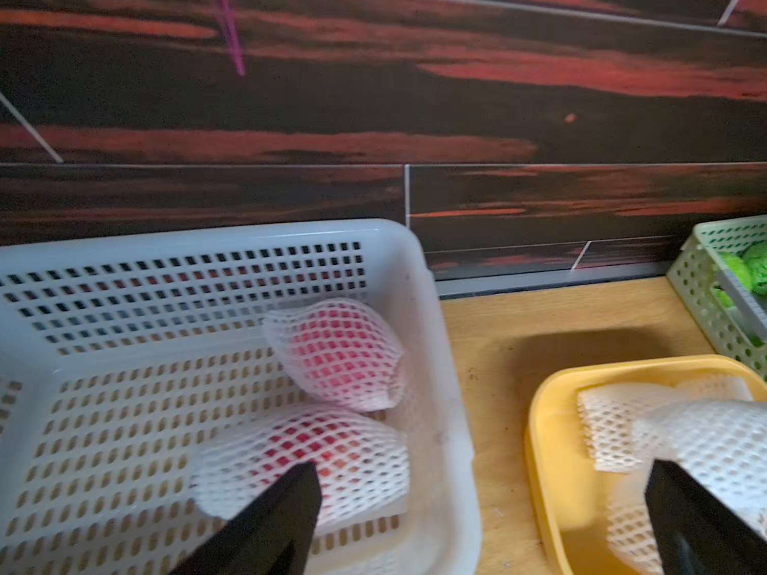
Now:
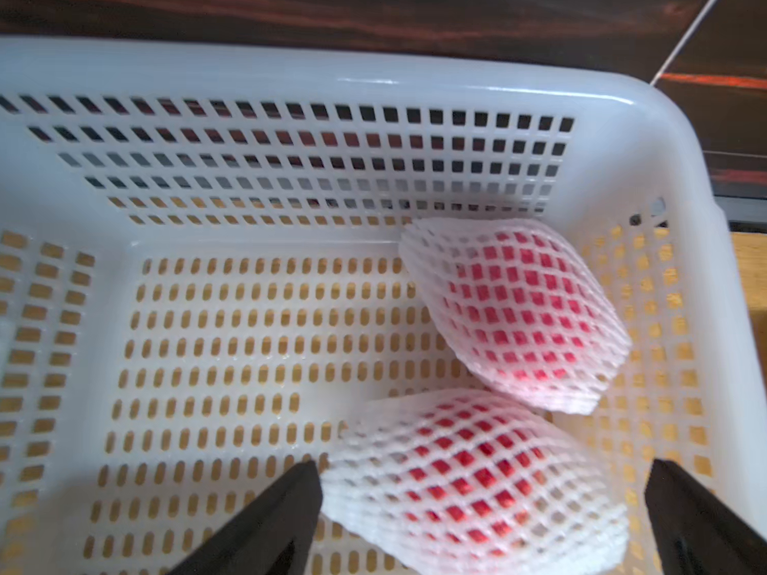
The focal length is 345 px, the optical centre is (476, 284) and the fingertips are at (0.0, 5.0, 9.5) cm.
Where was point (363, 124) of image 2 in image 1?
[234, 262]
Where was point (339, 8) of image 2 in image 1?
[217, 209]
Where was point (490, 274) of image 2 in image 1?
[315, 330]
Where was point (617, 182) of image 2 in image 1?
[393, 270]
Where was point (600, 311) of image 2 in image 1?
[381, 336]
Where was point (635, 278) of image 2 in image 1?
[408, 319]
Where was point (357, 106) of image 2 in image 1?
[228, 253]
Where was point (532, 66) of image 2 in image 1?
[326, 221]
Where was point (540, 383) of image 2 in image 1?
[349, 386]
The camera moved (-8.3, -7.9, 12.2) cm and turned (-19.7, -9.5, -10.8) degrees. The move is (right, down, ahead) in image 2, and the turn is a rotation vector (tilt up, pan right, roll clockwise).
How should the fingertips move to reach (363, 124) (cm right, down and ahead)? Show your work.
In image 1: (234, 262)
Lens distortion: small
Without the rotation = (234, 262) rotated by (19.7, 9.5, 10.8) degrees = (311, 102)
Shift in x = 311 − 363 = -52 px
Pixels from centre = 311 − 476 = -165 px
Depth = (focal length × move right − pixels from centre × move ahead) ÷ shift = (345 × (-8.3) − (-165) × 12.2) ÷ (-52) = (-2863.5 − (-2013)) ÷ (-52) = -850.5 ÷ (-52) = 16.4 cm
Right of the camera ≈ -5.4 cm
Down from the camera ≈ -7.1 cm
From the fingertips = (right, down, depth) − fingertips = (-5.4, -7.1, 16.4) − (0.0, 5.0, 9.5) = (-5.4, -12.1, 6.9) cm
Between the fingers? no
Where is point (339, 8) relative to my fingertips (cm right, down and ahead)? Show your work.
In image 1: (217, 209)
Lens distortion: small
Without the rotation = (217, 209) rotated by (19.7, 9.5, 10.8) degrees = (294, 38)
Shift in x = 294 − 339 = -45 px
Pixels from centre = 294 − 476 = -182 px
Depth = (focal length × move right − pixels from centre × move ahead) ÷ shift = (345 × (-8.3) − (-182) × 12.2) ÷ (-45) = (-2863.5 − (-2220.4)) ÷ (-45) = -643.1 ÷ (-45) = 14.3 cm
Right of the camera ≈ -5.7 cm
Down from the camera ≈ -10.8 cm
From the fingertips = (right, down, depth) − fingertips = (-5.7, -10.8, 14.3) − (0.0, 5.0, 9.5) = (-5.7, -15.8, 4.8) cm
Between the fingers? no
